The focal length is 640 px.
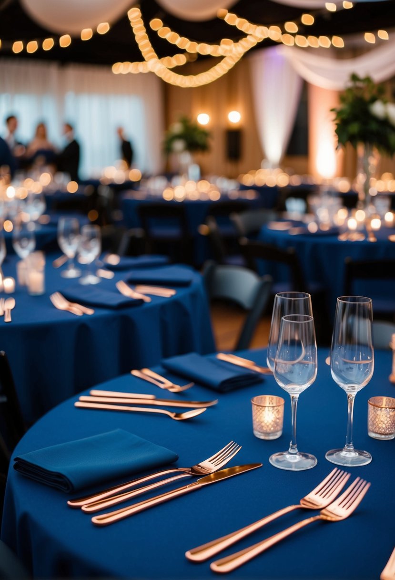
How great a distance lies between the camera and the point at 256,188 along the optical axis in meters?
9.62

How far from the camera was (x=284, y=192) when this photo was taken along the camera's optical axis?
9242 mm

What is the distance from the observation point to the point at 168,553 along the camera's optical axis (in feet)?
3.04

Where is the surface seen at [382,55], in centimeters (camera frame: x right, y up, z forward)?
(277, 351, 955)

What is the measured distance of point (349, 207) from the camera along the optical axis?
8148 millimetres

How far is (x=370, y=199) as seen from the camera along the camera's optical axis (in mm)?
5023

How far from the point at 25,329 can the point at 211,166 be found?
13931 millimetres

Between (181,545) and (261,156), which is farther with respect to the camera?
(261,156)

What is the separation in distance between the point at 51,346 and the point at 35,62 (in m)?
14.1

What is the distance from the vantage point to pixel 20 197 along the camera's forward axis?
582 cm

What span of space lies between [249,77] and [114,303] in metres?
13.1

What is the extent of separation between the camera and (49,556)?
3.22 feet

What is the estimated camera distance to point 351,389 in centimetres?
120

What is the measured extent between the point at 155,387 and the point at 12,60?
14686mm

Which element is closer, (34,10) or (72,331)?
(72,331)

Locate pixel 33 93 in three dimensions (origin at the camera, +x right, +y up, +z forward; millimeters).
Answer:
(-3851, 4618, 15008)

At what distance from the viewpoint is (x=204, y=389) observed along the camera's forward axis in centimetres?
162

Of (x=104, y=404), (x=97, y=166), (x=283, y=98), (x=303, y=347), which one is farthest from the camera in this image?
(x=97, y=166)

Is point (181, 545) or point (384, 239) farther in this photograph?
point (384, 239)

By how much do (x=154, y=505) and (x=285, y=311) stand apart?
428 mm

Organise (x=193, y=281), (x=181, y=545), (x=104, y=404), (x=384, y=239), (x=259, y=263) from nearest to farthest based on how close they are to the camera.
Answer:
1. (x=181, y=545)
2. (x=104, y=404)
3. (x=193, y=281)
4. (x=384, y=239)
5. (x=259, y=263)

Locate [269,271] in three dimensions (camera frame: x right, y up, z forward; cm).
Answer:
(56, 14, 500)

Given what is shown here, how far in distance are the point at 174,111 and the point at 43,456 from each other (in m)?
16.6
